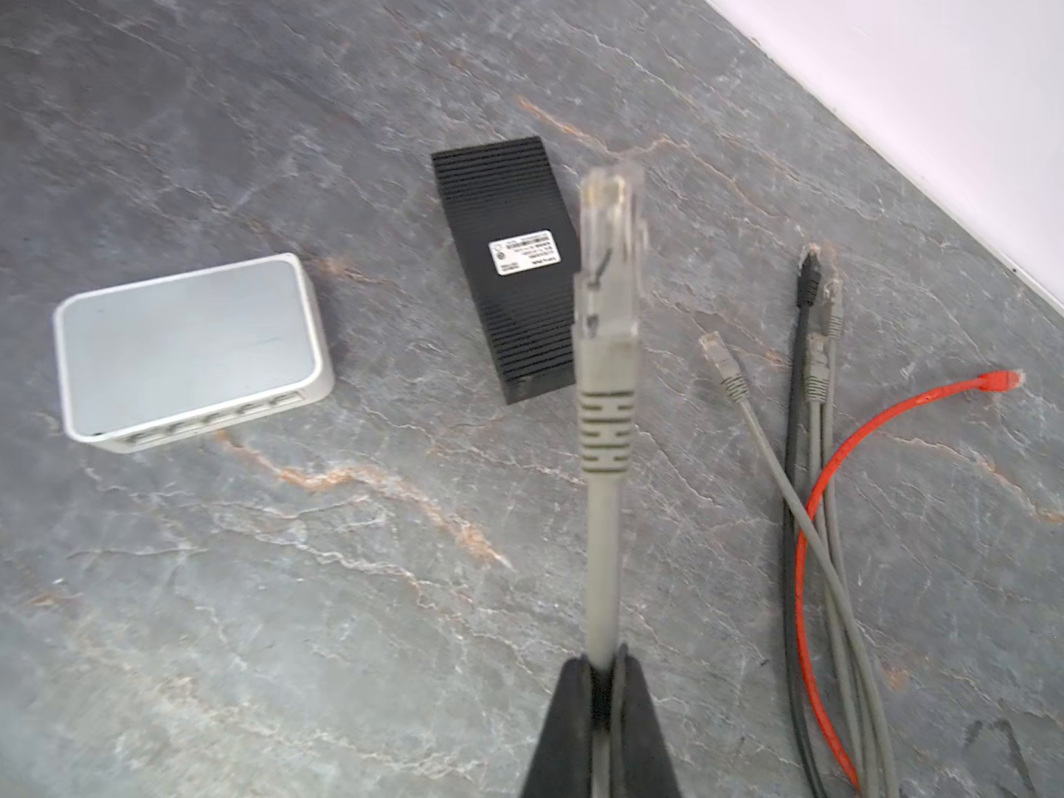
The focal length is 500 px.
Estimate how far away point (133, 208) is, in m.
0.270
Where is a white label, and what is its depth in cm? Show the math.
Position in the image: (525, 252)
Endpoints: (494, 259), (555, 245)
Size in pixels = sqrt((555 - 494)^2 + (259 - 245)^2) = 63 px
True size: about 3.6 cm
Distance = focal length * true size / size in pixels = 500 * 3.6 / 63 = 28.6 cm
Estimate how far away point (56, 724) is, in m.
0.203
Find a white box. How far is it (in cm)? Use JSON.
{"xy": [186, 353], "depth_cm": 23.3}
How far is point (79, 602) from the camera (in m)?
0.215
